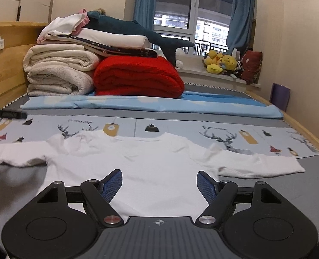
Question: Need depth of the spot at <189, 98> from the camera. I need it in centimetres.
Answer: 114.1 cm from the camera.

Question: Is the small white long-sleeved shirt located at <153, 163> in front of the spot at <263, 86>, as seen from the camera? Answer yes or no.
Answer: Yes.

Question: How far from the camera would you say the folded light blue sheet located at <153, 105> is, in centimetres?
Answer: Its depth is about 89.7 cm.

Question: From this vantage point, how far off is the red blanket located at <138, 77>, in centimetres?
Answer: Approximately 96.4 cm.

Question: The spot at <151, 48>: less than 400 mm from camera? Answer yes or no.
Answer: No.

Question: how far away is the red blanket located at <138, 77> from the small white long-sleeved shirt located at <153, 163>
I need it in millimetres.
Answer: Close to 654 mm.

